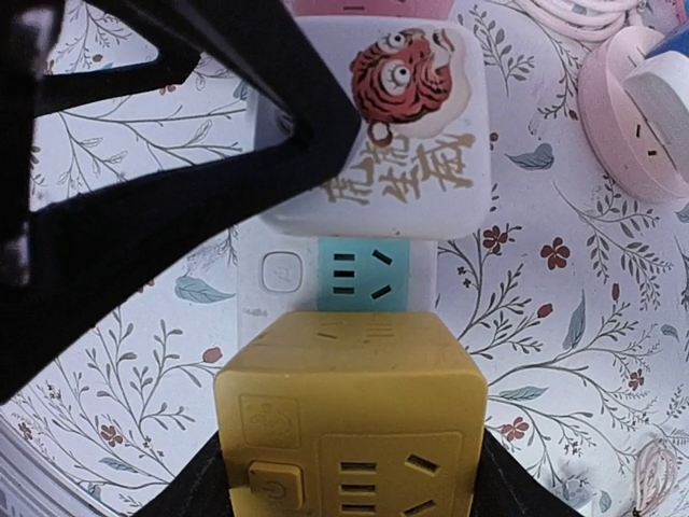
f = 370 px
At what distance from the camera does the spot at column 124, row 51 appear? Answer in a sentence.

From where the picture was taken, the spot at column 124, row 51 is about 16.6 cm away.

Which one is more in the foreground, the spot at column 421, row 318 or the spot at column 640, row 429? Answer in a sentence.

Of the spot at column 421, row 318 and the spot at column 640, row 429, the shallower in depth is the spot at column 421, row 318.

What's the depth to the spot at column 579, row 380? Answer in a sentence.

The z-distance from the camera to the spot at column 579, row 380 is 16.8 cm.

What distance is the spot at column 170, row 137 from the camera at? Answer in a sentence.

The picture puts the spot at column 170, row 137 at a depth of 16.7 cm.

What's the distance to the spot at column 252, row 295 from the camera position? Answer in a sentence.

The range from the camera to the spot at column 252, row 295 is 13.8 cm.

